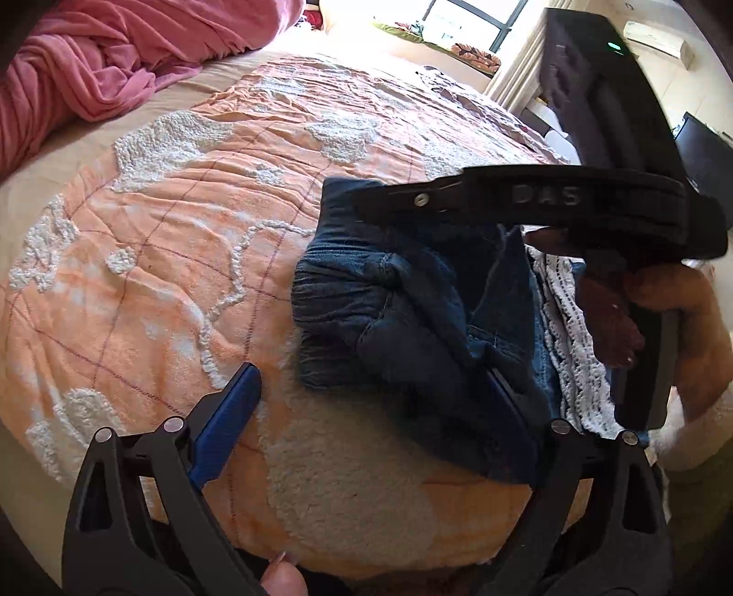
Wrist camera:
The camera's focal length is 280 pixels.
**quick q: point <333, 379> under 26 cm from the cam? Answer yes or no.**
yes

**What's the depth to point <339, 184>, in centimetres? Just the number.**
14.6

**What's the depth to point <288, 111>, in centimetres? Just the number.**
29.3

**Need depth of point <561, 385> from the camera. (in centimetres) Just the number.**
15.5

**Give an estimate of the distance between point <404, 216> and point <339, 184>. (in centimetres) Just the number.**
4.5

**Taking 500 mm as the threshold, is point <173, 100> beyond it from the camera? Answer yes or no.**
no

